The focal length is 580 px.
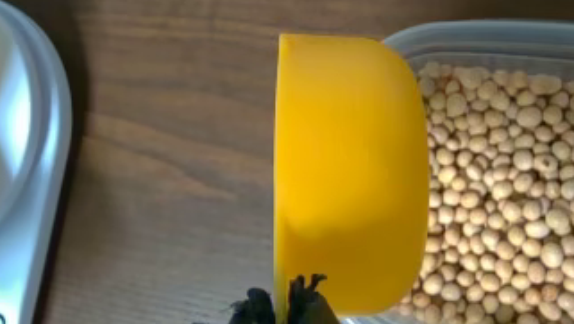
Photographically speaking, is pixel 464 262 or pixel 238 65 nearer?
pixel 464 262

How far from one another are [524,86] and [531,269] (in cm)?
6.4

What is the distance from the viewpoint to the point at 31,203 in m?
0.289

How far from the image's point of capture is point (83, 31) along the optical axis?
0.317 m

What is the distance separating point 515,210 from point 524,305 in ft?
0.105

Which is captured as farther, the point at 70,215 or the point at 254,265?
the point at 70,215

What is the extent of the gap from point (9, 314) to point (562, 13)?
0.299 metres

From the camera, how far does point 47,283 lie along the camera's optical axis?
309mm

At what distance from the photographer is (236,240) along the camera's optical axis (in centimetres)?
28.5

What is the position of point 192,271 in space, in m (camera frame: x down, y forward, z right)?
(0.054, 0.289, -0.047)

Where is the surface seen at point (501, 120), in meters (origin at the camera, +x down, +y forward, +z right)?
(-0.015, 0.212, 0.077)

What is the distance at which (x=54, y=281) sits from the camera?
308 millimetres

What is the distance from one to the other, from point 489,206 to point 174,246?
0.509ft

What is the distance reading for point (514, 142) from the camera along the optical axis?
21.1 centimetres

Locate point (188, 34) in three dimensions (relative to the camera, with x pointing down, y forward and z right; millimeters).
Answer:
(-67, 301, -52)

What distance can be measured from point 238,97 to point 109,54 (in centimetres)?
8.0

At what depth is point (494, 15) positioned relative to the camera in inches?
10.37

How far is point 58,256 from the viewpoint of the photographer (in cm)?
30.9

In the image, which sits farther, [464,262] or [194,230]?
[194,230]

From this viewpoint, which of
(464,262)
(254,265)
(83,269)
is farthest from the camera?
(83,269)

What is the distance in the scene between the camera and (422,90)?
0.212 meters

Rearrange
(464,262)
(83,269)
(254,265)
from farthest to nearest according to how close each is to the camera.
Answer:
(83,269), (254,265), (464,262)

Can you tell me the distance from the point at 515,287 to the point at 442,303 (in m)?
0.025
